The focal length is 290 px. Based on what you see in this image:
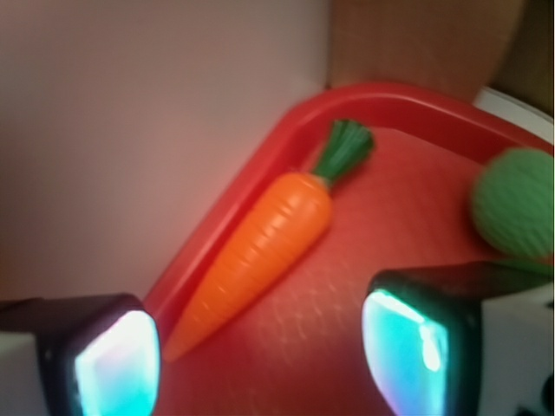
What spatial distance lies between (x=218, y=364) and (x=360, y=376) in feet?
0.19

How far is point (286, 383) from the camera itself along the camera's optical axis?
0.11 meters

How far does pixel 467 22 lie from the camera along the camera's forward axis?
10.0 cm

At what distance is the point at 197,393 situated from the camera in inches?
4.47

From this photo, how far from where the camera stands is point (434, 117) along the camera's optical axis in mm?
133

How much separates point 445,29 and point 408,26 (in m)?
0.01

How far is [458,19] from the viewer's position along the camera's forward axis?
10.2 cm

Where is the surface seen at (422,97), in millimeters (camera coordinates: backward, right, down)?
(-133, 76, -55)

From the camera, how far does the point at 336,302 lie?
0.12 metres

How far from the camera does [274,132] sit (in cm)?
13.8

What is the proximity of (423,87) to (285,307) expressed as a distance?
0.403 feet

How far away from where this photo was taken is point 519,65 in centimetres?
13.6

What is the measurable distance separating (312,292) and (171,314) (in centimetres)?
5.9

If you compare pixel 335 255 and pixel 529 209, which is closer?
pixel 529 209

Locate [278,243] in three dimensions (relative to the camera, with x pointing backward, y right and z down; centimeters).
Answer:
(-11.4, 0.6, 1.2)

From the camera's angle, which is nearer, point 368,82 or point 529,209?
point 529,209

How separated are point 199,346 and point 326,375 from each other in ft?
0.17

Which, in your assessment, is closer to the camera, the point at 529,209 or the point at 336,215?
the point at 529,209

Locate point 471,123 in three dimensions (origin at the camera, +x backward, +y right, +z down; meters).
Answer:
(-0.125, 0.096, -0.041)

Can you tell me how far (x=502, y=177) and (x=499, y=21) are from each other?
0.06 meters

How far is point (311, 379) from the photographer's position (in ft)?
0.36
